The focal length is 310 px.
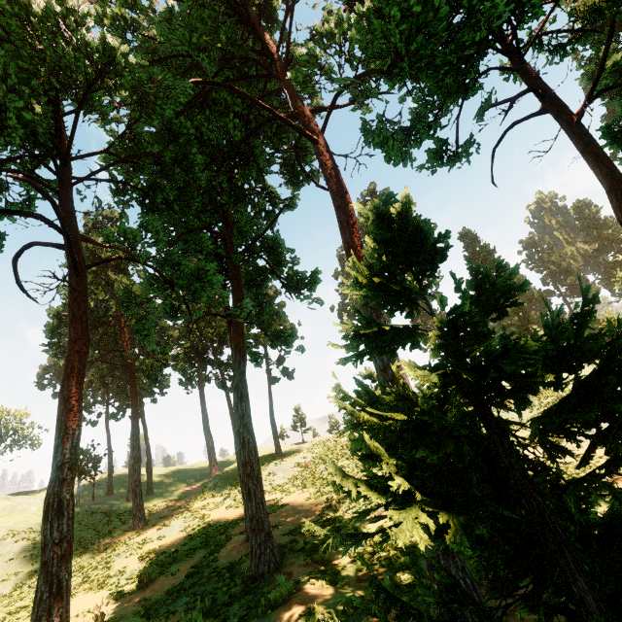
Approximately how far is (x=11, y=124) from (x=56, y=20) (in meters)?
2.38

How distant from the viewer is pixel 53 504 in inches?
254

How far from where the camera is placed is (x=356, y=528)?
1295 centimetres

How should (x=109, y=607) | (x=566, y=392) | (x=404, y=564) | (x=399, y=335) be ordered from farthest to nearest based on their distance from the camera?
(x=566, y=392) > (x=109, y=607) > (x=404, y=564) > (x=399, y=335)

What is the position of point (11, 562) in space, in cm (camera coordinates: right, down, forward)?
(-2162, 1811, 2242)

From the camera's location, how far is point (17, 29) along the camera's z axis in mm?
6688

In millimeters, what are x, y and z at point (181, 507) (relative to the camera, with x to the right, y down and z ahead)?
(-11212, 17007, 26875)

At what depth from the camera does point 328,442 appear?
109ft

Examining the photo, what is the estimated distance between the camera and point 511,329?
67.8 meters

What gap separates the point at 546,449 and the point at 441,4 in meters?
9.33

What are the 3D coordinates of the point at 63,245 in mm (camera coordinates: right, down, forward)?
(-6915, -1834, 8695)

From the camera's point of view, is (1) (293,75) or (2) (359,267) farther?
(1) (293,75)

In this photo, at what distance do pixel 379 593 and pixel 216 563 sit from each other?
1471cm

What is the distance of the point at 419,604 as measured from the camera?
7012 mm

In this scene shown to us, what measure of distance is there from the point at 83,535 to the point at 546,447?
34687 mm

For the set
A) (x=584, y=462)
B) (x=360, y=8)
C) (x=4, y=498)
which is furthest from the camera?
(x=4, y=498)

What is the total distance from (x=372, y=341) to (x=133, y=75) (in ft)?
28.8

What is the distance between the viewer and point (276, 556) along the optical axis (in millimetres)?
10773

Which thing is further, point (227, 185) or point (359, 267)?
point (227, 185)

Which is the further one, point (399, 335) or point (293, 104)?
point (293, 104)

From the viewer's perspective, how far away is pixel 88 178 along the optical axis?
9.89 m

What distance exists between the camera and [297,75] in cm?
896

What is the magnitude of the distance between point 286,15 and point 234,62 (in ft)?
8.22
